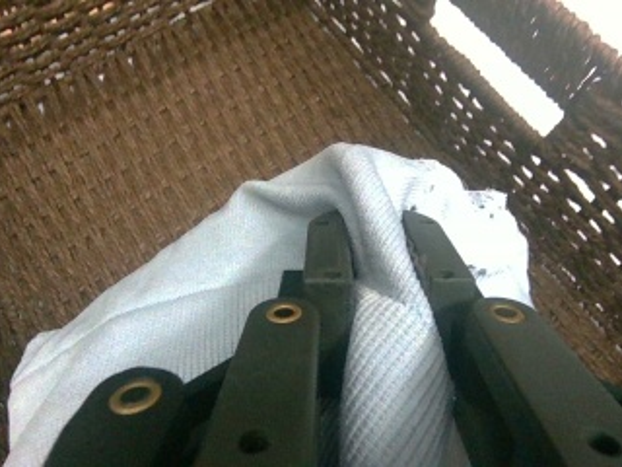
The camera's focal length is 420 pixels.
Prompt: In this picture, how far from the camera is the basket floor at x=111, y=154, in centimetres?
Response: It's 25.8 cm away.

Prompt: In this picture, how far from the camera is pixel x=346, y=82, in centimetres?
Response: It's 27.0 cm away.

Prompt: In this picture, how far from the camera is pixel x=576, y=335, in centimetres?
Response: It's 20.9 cm away.

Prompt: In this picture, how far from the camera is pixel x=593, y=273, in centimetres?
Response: It's 19.7 cm away.

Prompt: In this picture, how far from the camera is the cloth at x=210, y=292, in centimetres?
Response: It's 13.2 cm away.

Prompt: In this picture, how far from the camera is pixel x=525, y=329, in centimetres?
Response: It's 6.7 cm away.

